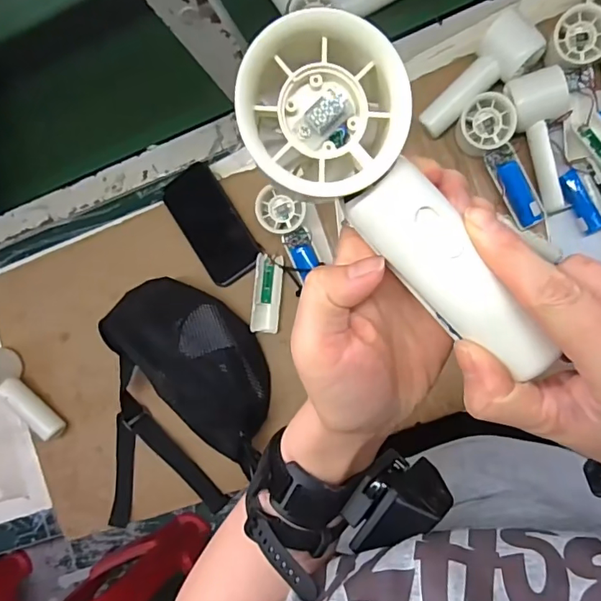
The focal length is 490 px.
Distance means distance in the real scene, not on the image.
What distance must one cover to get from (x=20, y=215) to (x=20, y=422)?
0.285 meters

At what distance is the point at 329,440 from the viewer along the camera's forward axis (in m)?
0.223

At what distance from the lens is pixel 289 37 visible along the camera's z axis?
164 mm

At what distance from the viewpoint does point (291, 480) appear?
242 millimetres

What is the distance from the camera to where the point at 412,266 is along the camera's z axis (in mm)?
179

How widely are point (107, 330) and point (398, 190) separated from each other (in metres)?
0.455

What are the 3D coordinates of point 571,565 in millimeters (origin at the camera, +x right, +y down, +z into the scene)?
(122, 119, 206)

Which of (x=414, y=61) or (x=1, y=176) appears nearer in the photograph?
(x=414, y=61)

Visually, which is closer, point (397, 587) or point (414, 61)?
point (397, 587)

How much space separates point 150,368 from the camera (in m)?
0.550

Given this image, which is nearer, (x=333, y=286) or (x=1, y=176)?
(x=333, y=286)

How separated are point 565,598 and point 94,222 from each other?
671 millimetres

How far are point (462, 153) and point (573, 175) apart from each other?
124 mm

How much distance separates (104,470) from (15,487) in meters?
0.149

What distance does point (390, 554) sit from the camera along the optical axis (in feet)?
0.718

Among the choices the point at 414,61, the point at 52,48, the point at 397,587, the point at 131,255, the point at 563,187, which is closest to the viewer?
the point at 397,587

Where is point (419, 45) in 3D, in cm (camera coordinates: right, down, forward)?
(14.4, -30.4, 59.5)

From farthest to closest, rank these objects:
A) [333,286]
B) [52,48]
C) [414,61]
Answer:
[52,48]
[414,61]
[333,286]

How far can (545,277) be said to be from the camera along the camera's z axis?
0.159 m

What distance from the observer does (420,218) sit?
0.174 m

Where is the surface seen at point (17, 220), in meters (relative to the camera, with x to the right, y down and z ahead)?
(-0.387, -0.109, 0.721)

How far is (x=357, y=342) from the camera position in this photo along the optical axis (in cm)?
19.4

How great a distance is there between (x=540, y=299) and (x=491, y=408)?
46 mm
